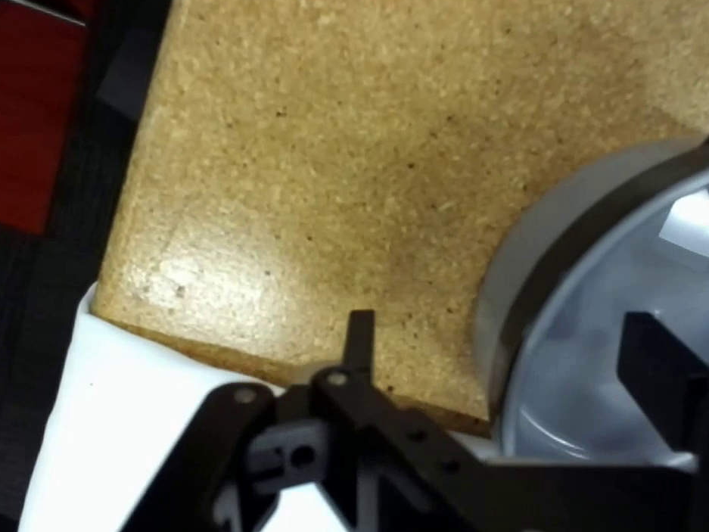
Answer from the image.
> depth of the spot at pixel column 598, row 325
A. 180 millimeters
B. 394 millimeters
A. 180 millimeters
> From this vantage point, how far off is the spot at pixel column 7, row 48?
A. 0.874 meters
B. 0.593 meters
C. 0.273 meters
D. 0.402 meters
A. 0.874 meters
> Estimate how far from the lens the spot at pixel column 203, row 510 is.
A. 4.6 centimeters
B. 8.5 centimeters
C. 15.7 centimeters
B. 8.5 centimeters
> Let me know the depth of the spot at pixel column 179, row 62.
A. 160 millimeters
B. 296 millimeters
A. 160 millimeters
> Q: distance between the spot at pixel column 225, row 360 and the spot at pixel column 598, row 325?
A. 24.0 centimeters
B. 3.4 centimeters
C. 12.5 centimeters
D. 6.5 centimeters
C. 12.5 centimeters
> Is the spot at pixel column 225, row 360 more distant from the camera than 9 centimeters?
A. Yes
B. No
A. Yes
